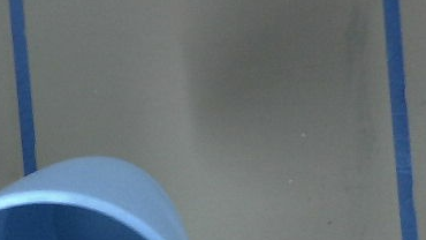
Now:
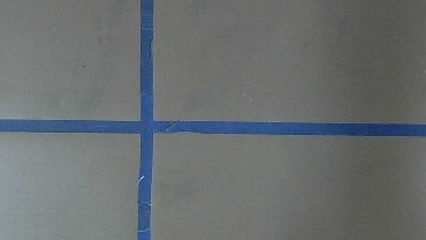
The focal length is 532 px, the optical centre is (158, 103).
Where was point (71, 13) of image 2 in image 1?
[310, 161]
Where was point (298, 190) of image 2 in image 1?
out of view
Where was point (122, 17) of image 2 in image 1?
[372, 161]
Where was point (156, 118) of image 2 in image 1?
out of view
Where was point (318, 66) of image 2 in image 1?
out of view
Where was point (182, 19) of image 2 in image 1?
out of view
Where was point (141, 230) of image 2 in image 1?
out of view
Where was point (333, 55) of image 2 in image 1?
out of view
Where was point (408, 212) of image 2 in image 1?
out of view
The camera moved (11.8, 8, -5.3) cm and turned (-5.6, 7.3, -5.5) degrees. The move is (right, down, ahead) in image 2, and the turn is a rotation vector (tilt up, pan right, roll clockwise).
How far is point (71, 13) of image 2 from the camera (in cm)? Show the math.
Same point in image 1: (310, 161)
Lens distortion: small
With the camera's turn undone = (310, 161) rotated by (5.6, -7.3, 5.5) degrees = (235, 119)
Disparity in x = 235 - 71 = 164 px
Pixels from centre = 235 - 158 = 77 px
Depth = (focal length * move right - pixels from centre * move ahead) / disparity = (532 * 11.8 - 77 * (-5.3)) / 164 = (6277.6 - (-408.1)) / 164 = 6685.7 / 164 = 40.8 cm
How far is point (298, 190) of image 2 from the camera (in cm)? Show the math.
Same point in image 1: out of view, so can't triangulate
Depth ≈ 42.9 cm
